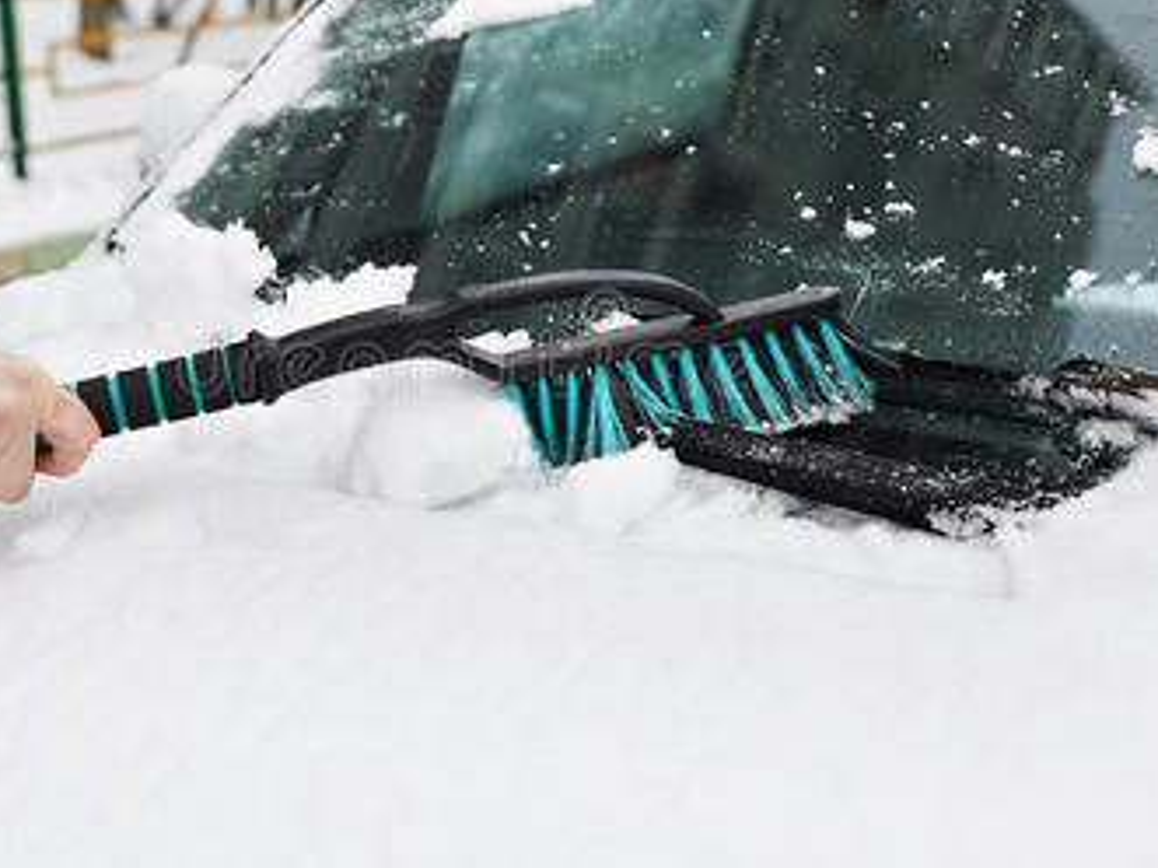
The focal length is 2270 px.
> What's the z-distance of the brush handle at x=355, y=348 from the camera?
1.23 m
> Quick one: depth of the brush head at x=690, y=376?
1.28 m
